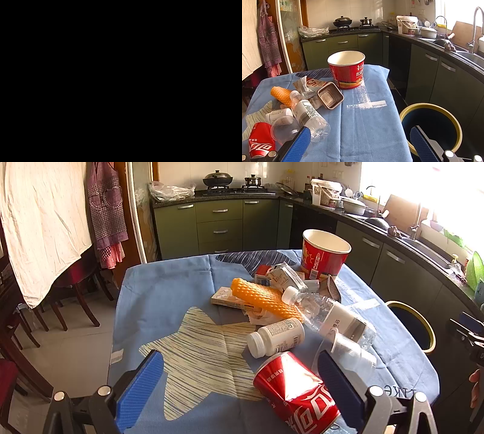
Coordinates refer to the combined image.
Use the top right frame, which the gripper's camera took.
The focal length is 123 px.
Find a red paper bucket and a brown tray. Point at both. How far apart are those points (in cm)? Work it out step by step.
Red paper bucket: at (347, 69), depth ≈ 38.8 cm
Brown tray: at (330, 97), depth ≈ 37.2 cm
Difference in the image plane ≈ 10.4 cm
Depth difference = 38.8 - 37.2 = 1.6 cm
Total distance = sqrt(difference in the image plane^2 + depth difference^2) = sqrt(10.4^2 + 1.6^2) = 10.5 cm
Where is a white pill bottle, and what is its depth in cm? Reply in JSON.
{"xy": [279, 115], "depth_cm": 28.6}
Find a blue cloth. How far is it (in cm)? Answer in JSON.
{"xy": [369, 142], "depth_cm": 26.0}
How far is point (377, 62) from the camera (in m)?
2.016
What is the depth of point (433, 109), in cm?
40.5
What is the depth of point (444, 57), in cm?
61.3
